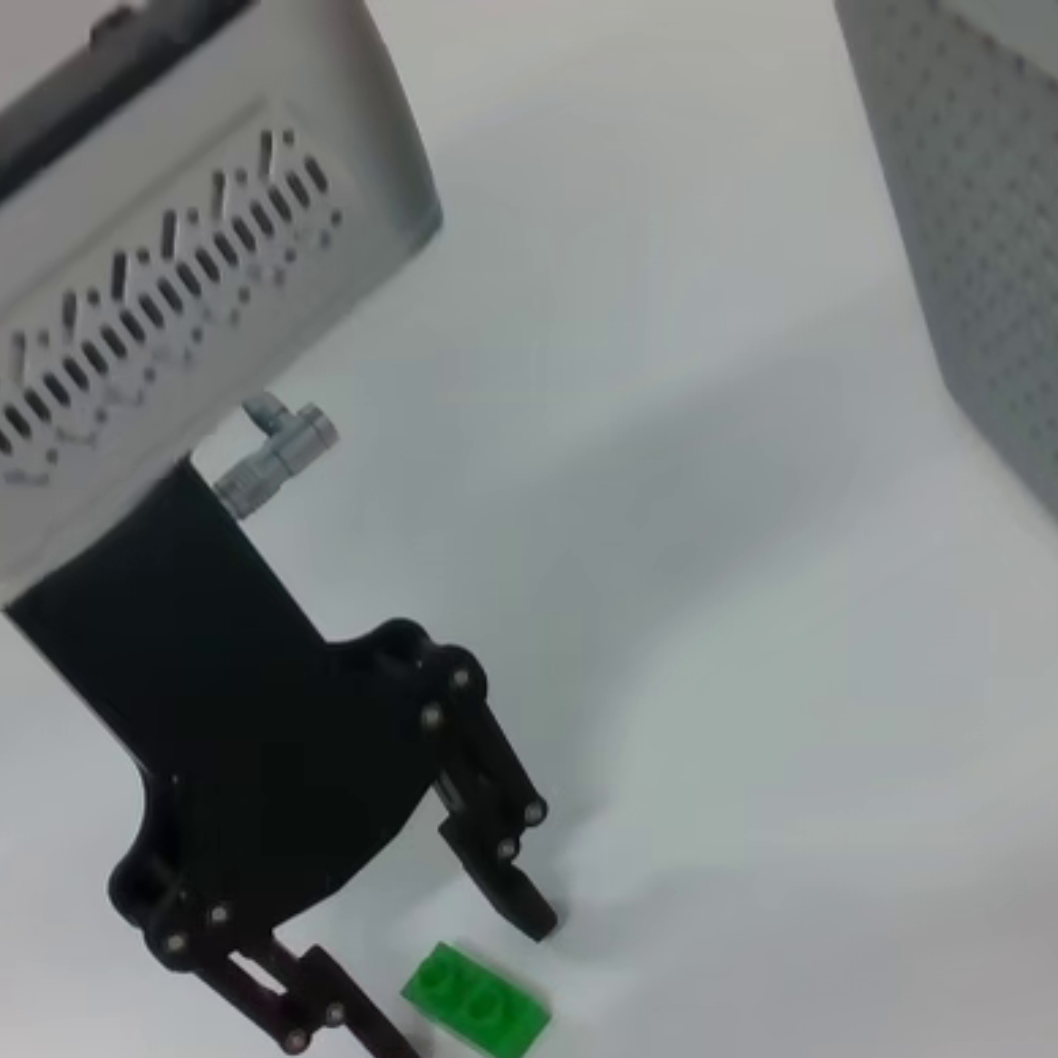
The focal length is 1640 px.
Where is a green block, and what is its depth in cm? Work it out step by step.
Position in the image: (477, 1004)
Edge pixels: (454, 1037), (499, 969)
Apparent size = √((499 - 454)² + (1037 - 969)²) = 82 px
True size ≈ 1.8 cm
Distance = focal length × true size / apparent size = 1640 × 1.8 / 82 = 36.0 cm
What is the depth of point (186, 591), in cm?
27.8
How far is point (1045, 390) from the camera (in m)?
0.345
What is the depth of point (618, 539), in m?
0.454
